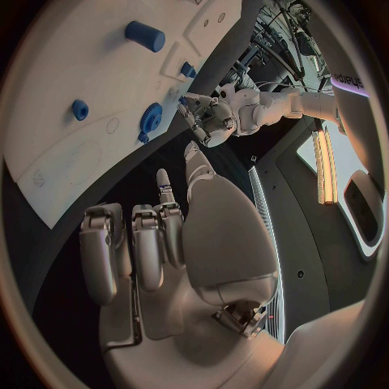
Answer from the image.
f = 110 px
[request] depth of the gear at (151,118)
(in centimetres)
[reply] Roughly 19.8 cm.
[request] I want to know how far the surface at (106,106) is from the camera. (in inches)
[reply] Estimated at 3.7 in.
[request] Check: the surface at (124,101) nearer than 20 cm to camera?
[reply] yes
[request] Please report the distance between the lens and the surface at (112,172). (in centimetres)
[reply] Somewhere near 22.4 cm.
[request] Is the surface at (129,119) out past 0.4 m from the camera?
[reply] no
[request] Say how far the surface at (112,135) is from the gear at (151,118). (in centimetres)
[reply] That's roughly 8.8 cm.
